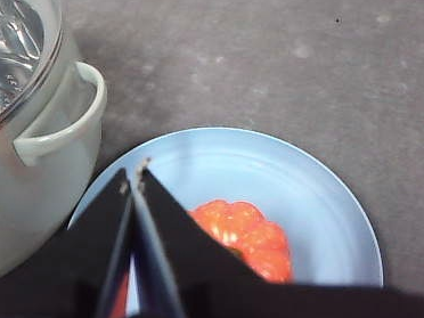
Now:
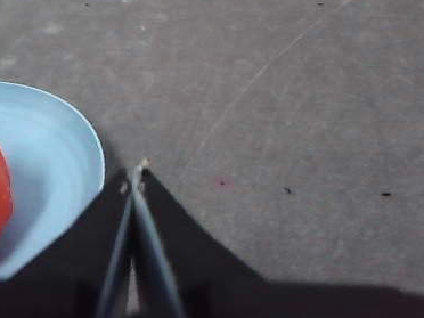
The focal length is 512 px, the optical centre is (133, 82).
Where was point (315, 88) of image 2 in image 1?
out of view
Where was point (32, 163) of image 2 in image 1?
[297, 226]
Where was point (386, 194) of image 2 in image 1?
out of view
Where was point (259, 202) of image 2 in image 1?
out of view
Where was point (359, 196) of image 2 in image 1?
out of view
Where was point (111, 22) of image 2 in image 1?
[366, 50]
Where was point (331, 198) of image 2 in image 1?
out of view
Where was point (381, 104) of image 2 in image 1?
out of view
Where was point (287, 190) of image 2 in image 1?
out of view
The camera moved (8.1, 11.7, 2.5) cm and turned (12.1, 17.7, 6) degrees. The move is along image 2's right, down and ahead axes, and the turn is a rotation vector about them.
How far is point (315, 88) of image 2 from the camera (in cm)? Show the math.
Same point in image 1: out of view, so can't triangulate
Depth ≈ 37.3 cm
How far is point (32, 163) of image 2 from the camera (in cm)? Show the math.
Same point in image 1: (297, 226)
Lens distortion: small
Without the rotation = (297, 226) rotated by (-12.1, -17.7, -6) degrees = (160, 330)
Disparity in y = 330 - 163 = 167 px
Pixels from centre = 330 - 82 = 248 px
Depth = (focal length * move down - pixels from centre * move ahead) / disparity = (512 * 11.7 - 248 * 2.5) / 167 = (5990.4 - 620) / 167 = 5370.4 / 167 = 32.2 cm
